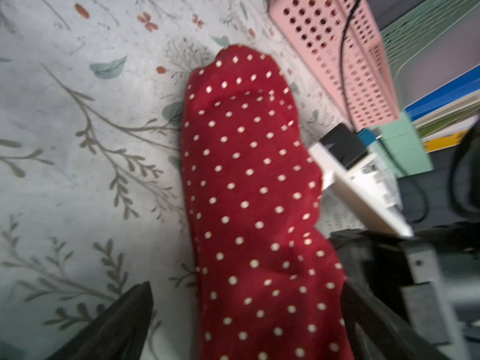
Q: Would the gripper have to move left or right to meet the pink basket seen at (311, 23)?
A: For the pink basket, it's right.
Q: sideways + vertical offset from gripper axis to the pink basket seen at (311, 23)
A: The gripper should go 95 mm right and 144 mm up.
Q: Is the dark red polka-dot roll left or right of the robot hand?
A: That's right.
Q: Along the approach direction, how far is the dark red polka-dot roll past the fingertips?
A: Estimated 7 mm.
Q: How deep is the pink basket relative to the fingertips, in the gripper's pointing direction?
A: Roughly 284 mm ahead of the tips.
